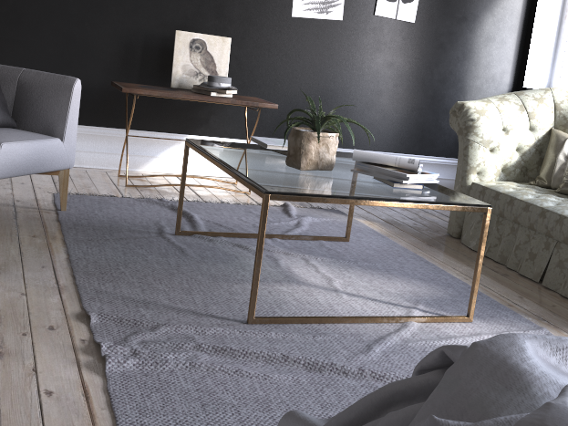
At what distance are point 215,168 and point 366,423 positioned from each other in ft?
18.3

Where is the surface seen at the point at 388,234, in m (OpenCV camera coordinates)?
(0.71, 0.15, 5.42)

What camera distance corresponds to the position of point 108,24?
630 centimetres

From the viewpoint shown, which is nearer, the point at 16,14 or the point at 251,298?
the point at 251,298

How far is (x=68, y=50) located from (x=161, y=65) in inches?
28.0

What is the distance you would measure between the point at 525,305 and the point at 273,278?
1.32 metres

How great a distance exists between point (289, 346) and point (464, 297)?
1318 mm

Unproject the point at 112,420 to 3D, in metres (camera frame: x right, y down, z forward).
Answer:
(-0.50, 0.61, 2.44)

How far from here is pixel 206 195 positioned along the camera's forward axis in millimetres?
5968

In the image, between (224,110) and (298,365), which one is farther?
(224,110)

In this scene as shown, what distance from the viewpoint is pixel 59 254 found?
4.03 m

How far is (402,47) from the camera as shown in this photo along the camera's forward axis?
7158 millimetres

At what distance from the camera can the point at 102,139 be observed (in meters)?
6.47

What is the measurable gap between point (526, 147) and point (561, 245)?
1230mm

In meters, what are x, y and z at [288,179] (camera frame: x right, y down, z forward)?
(0.02, -0.15, 3.61)

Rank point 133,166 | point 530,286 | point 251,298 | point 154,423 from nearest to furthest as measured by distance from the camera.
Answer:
1. point 154,423
2. point 251,298
3. point 530,286
4. point 133,166

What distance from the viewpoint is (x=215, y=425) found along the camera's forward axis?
246 centimetres

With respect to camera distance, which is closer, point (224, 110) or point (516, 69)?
point (224, 110)

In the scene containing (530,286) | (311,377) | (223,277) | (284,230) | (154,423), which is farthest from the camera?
(284,230)

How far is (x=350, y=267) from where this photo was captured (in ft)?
14.6

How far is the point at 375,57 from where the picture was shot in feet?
23.3

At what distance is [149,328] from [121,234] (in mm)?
1454

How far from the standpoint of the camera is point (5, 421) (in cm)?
236
